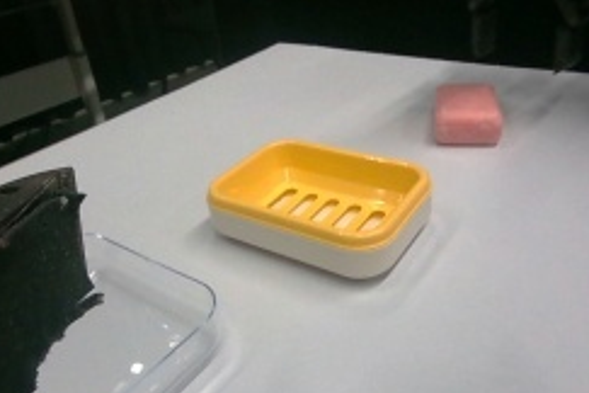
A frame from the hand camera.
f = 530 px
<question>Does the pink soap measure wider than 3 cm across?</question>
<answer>yes</answer>
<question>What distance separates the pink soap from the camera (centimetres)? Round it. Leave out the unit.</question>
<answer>43</answer>
